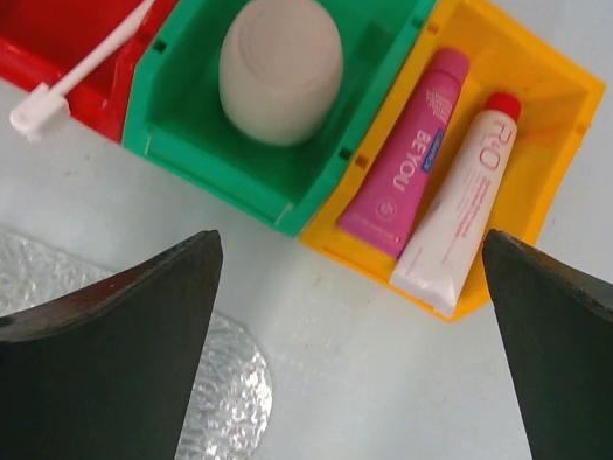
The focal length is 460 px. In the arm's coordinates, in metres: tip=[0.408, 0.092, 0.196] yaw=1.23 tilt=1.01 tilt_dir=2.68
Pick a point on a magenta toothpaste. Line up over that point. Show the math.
Magenta toothpaste: pixel (381, 211)
Going straight down, the gripper lands at: (311, 240)
Offset right in the image ≈ 0.043 m
Offset up in the image ≈ 0.017 m
Image right, in the arm's axes = (cos(yaw), sin(yaw)) = (cos(1.23), sin(1.23)) = (0.334, 0.942)
Image up, in the arm's axes = (-sin(yaw), cos(yaw)) = (-0.942, 0.334)
Move = offset right · image right + offset up · image up = 0.043 · (0.334, 0.942) + 0.017 · (-0.942, 0.334) = (-0.002, 0.046) m
New position = tip + move = (0.408, 0.092) + (-0.002, 0.046) = (0.406, 0.138) m
Distance to move = √((-0.002)² + 0.046²) = 0.046 m
Lined up already (within 0.02 m)? 0.046 ≥ 0.02, so no
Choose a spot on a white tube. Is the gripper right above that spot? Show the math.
White tube: pixel (433, 266)
Going straight down, the gripper lands at: (311, 240)
Offset right in the image ≈ 0.075 m
Offset up in the image ≈ -0.017 m
Image right, in the arm's axes = (cos(yaw), sin(yaw)) = (cos(1.23), sin(1.23)) = (0.334, 0.942)
Image up, in the arm's axes = (-sin(yaw), cos(yaw)) = (-0.942, 0.334)
Move = offset right · image right + offset up · image up = 0.075 · (0.334, 0.942) + (-0.017) · (-0.942, 0.334) = (0.041, 0.065) m
New position = tip + move = (0.408, 0.092) + (0.041, 0.065) = (0.449, 0.157) m
Distance to move = √(0.041² + 0.065²) = 0.077 m
Lined up (within 0.02 m)? 0.077 ≥ 0.02, so no
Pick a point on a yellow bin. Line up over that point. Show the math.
Yellow bin: pixel (561, 95)
Going straight down, the gripper lands at: (311, 240)
Offset right in the image ≈ 0.163 m
Offset up in the image ≈ 0.095 m
Image right, in the arm's axes = (cos(yaw), sin(yaw)) = (cos(1.23), sin(1.23)) = (0.334, 0.942)
Image up, in the arm's axes = (-sin(yaw), cos(yaw)) = (-0.942, 0.334)
Move = offset right · image right + offset up · image up = 0.163 · (0.334, 0.942) + 0.095 · (-0.942, 0.334) = (-0.035, 0.185) m
New position = tip + move = (0.408, 0.092) + (-0.035, 0.185) = (0.373, 0.277) m
Distance to move = √((-0.035)² + 0.185²) = 0.188 m
Lined up already (within 0.02 m)? 0.188 ≥ 0.02, so no
